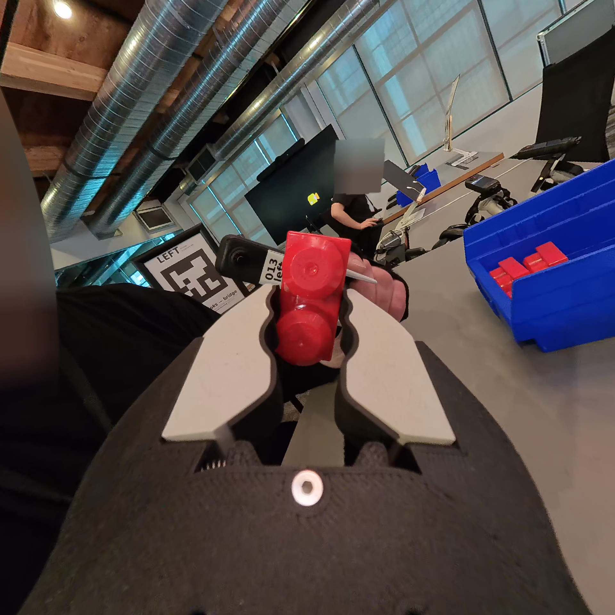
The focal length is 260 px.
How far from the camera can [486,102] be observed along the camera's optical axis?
3.84 metres

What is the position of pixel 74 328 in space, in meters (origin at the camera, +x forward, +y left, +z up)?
(0.323, 0.292, -0.026)

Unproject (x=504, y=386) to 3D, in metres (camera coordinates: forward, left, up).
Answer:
(0.270, -0.206, -0.083)

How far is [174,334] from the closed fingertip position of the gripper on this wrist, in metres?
0.34

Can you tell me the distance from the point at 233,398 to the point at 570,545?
23.8 cm

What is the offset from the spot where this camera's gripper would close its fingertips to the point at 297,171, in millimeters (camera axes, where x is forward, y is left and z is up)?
(3603, 152, 1972)

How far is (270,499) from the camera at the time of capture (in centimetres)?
4.9

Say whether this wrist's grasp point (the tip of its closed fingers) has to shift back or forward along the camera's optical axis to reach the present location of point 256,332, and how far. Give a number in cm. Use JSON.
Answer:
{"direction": "back", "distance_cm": 4.8}

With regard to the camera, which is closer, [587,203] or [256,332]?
[256,332]

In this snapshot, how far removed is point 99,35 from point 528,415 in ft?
13.06

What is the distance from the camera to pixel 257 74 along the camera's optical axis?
12.535ft

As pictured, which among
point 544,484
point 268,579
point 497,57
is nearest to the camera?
point 268,579

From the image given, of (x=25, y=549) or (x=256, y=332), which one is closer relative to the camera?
(x=256, y=332)

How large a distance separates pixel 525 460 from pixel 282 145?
5.39 m

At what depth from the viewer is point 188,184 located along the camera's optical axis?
4882 millimetres

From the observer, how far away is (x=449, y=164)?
2.24 m

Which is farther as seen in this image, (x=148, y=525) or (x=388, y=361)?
(x=388, y=361)

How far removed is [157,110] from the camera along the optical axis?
3.27 m

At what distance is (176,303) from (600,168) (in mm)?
632

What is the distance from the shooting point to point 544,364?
265 mm

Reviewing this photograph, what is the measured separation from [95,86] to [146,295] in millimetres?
3537

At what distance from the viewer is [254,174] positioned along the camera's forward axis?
4.98 metres

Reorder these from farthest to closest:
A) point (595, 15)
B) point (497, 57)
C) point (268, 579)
point (497, 57) → point (595, 15) → point (268, 579)

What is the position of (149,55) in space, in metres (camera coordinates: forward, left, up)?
(2.250, 1.379, 2.197)

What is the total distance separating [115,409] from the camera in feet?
0.97

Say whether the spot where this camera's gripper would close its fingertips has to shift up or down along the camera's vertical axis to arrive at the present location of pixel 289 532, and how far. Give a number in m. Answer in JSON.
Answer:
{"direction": "down", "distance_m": 0.046}
